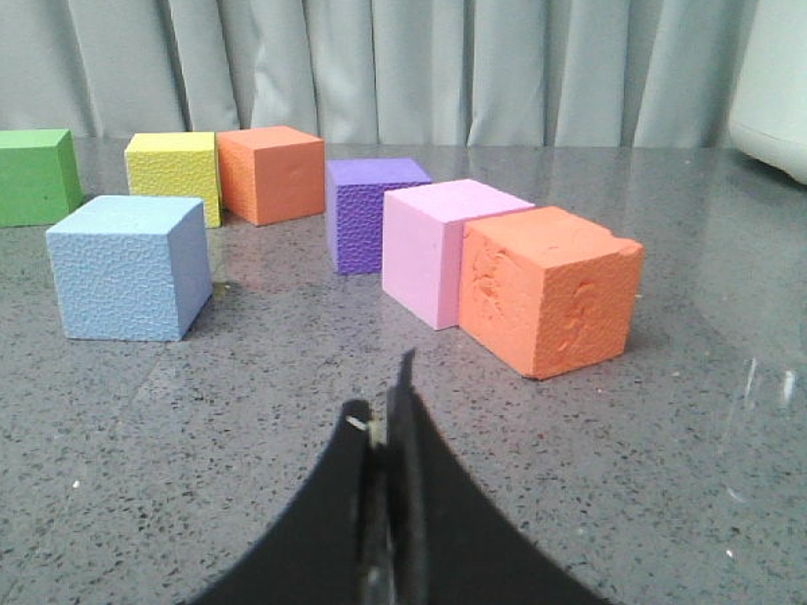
The resting block at (425,220): how far in front of the fingers, along the direction the hand points?
Options: 9.1 inches | 3.9 inches | 6.0 inches | 2.6 inches
Answer: 9.1 inches
What lateral offset do the fingertips have to make up to be aligned with the resting block at (425,220)?
Options: 0.9 inches to the right | 0.9 inches to the left
Answer: 0.9 inches to the right
